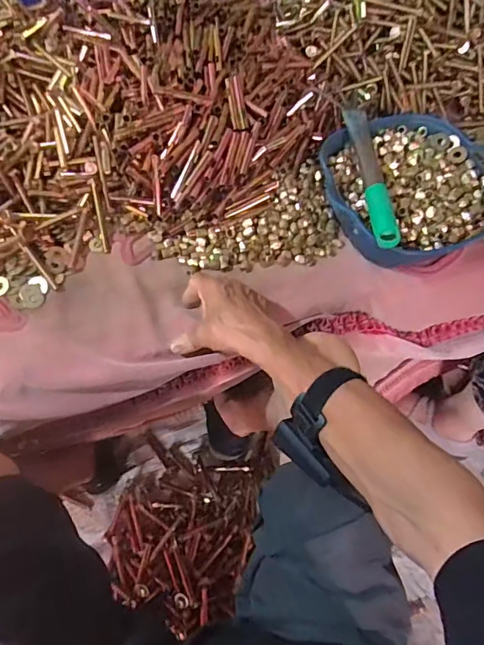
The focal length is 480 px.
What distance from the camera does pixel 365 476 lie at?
1.210ft

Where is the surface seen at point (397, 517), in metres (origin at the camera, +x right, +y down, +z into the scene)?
(0.113, 0.141, 0.349)

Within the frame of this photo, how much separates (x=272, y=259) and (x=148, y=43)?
0.423 metres

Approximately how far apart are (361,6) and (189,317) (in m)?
0.578

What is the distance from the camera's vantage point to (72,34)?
767 millimetres

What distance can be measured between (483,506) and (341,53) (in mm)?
728

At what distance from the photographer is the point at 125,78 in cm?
74.1

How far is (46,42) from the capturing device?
2.484 feet

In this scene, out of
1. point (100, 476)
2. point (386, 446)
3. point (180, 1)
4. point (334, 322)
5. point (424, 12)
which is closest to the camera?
point (386, 446)

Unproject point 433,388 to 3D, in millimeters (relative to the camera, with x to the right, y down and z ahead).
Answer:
(408, 140, 1026)

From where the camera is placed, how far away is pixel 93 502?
35.45 inches

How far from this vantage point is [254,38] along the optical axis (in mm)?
799

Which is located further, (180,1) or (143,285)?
(180,1)

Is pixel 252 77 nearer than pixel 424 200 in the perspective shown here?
No

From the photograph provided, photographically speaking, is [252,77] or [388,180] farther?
[252,77]

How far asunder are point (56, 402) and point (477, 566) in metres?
0.452

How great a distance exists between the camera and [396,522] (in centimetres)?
35.0

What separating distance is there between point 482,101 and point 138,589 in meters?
1.004

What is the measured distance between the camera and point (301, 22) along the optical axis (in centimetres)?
85.1

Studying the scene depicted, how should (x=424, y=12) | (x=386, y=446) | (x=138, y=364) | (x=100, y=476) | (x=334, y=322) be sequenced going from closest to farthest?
(x=386, y=446) → (x=138, y=364) → (x=334, y=322) → (x=424, y=12) → (x=100, y=476)

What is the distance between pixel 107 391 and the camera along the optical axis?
56.7 cm

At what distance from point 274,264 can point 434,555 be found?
408 mm

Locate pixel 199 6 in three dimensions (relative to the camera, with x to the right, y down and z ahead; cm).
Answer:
(-7.3, -53.9, 81.9)
